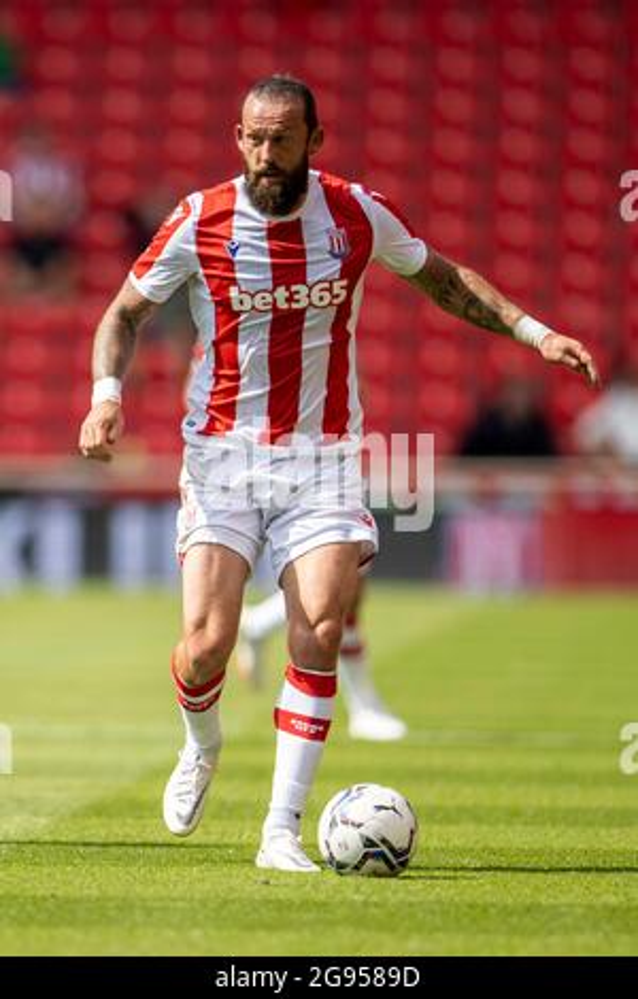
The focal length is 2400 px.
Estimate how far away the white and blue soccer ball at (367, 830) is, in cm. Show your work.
Edge pixels: (317, 830), (417, 830)
Actual span: about 27.7 cm
Span in pixels = 417 - 317 = 100 px
Depth = focal length * actual span / span in pixels = 2400 * 27.7 / 100 = 664.8 cm
